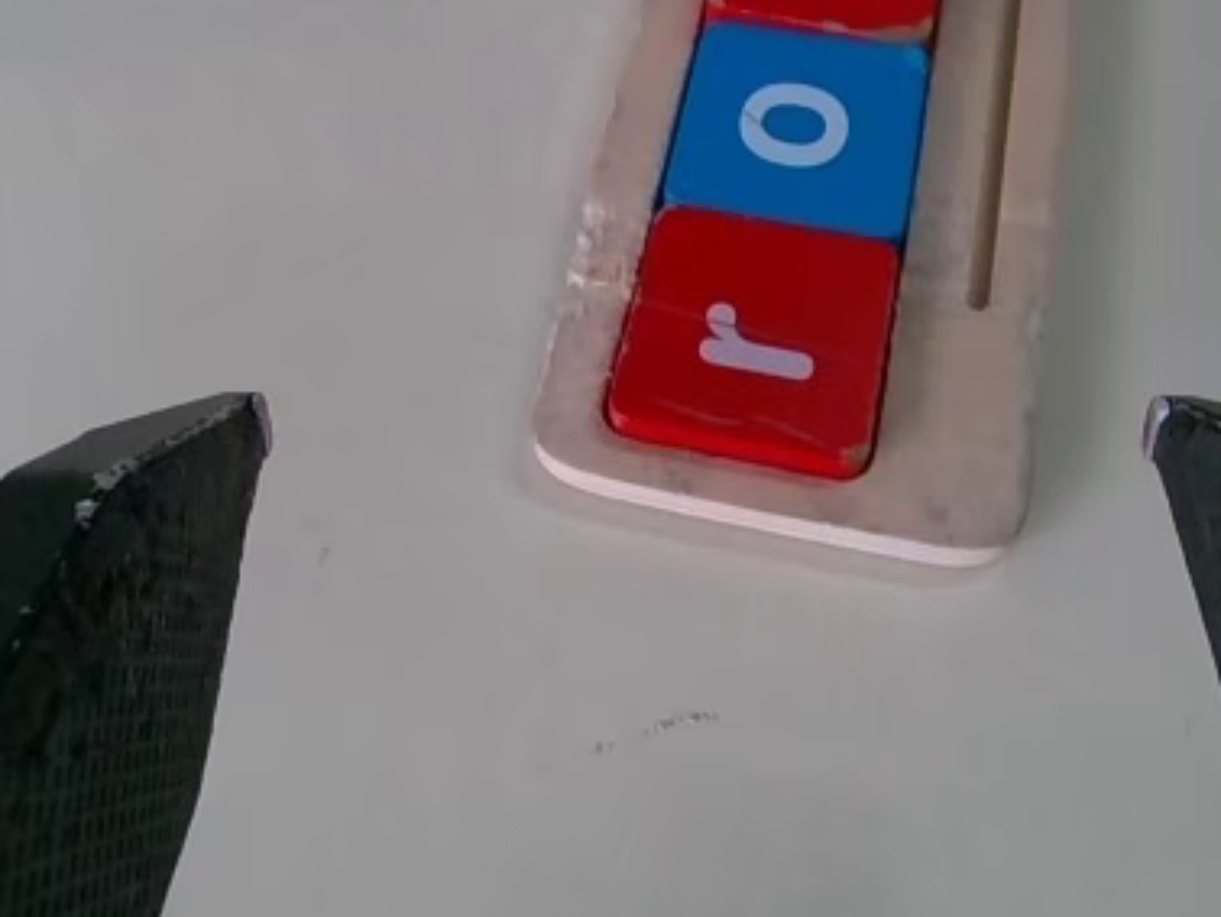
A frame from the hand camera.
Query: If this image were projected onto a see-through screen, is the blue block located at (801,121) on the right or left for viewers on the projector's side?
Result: Right.
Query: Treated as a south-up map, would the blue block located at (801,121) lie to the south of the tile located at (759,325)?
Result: Yes.
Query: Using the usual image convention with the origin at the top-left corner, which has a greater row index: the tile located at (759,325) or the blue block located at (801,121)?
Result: The tile.
